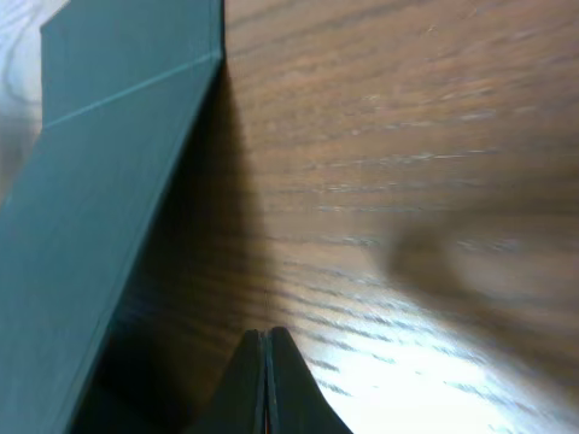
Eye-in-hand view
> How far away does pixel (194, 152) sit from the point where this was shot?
approx. 16.5 centimeters
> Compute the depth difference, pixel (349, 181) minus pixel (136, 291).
approx. -7.8 centimeters
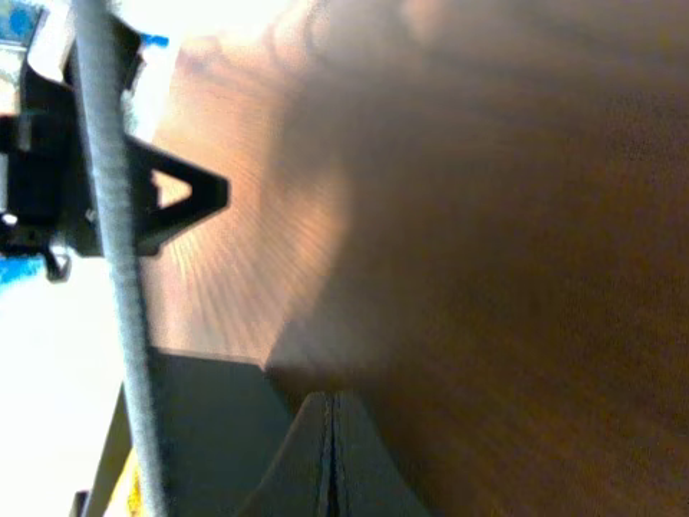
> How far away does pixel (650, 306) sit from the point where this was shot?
approx. 11.5 centimeters
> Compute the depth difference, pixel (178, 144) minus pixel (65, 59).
approx. 39.0 centimeters
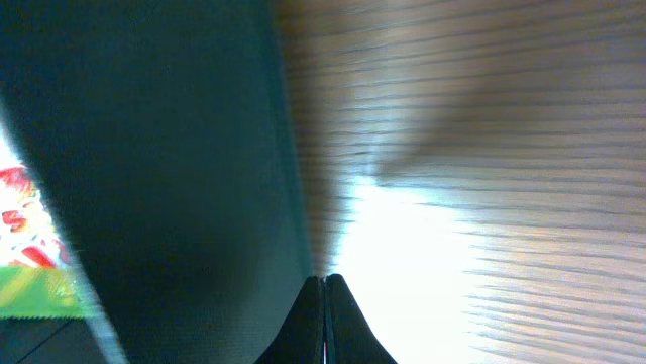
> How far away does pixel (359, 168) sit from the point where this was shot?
approx. 11.6 centimeters
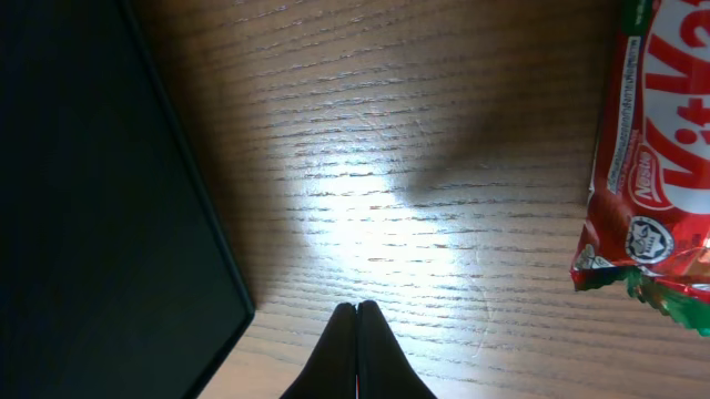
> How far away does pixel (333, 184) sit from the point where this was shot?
approx. 12.0 centimeters
